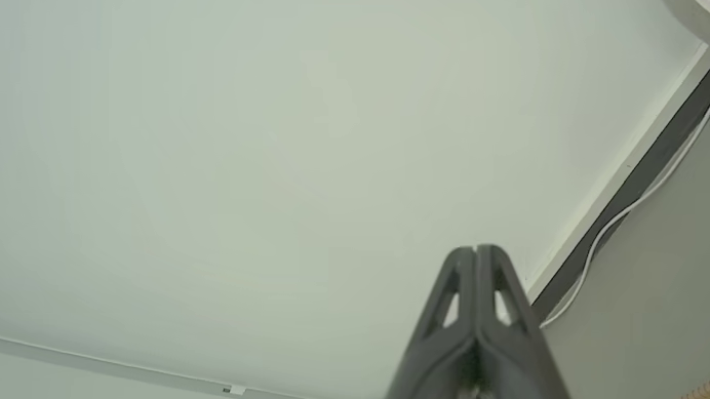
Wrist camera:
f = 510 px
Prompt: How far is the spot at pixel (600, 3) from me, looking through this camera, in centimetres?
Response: 56.6 centimetres.

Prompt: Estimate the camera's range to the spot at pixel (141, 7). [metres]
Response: 0.599 metres.

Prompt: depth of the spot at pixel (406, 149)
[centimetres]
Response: 70.1 centimetres.

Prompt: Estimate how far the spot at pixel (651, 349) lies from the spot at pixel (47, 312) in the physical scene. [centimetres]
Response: 91.0 centimetres.

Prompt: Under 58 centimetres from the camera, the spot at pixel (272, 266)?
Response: No.

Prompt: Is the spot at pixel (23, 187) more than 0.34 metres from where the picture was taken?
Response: Yes.

